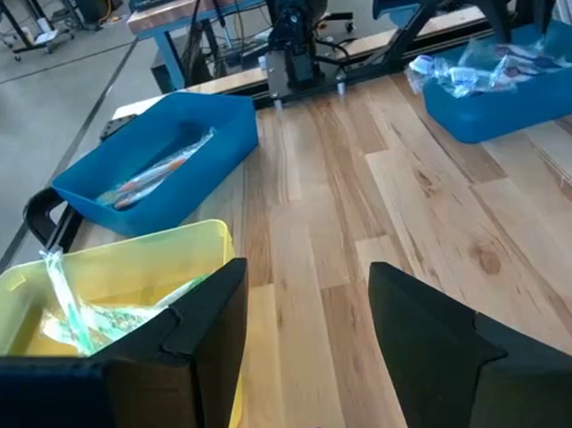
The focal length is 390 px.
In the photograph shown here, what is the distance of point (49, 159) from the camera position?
9.206ft

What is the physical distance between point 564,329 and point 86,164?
585mm

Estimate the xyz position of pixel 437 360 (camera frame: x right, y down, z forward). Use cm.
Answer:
(2.7, 2.6, 7.1)

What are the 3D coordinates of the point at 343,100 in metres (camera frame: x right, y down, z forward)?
(0.092, -0.185, 0.641)

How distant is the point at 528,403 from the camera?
0.164 feet

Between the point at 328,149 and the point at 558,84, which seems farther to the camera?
the point at 328,149

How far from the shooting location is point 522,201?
39.9 centimetres

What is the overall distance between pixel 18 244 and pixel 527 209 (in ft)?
8.009

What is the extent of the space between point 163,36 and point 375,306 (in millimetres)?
1735

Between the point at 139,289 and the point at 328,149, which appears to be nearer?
the point at 139,289

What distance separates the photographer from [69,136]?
301.7 cm

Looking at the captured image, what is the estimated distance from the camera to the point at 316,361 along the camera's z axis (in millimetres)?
328

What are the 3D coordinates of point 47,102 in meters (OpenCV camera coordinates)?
(-2.311, -1.084, 3.723)

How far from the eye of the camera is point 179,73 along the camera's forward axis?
1.682 meters

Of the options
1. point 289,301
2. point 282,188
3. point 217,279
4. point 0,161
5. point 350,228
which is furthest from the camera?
point 0,161

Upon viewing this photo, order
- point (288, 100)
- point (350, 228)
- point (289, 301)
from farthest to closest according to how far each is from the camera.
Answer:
1. point (288, 100)
2. point (350, 228)
3. point (289, 301)

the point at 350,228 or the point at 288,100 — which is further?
the point at 288,100

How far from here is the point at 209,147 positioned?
51.3cm

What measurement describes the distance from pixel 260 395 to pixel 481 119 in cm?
38.1

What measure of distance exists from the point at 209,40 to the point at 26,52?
4079mm

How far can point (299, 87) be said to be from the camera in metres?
0.669

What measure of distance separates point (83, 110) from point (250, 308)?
11.693ft

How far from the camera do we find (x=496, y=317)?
0.320m
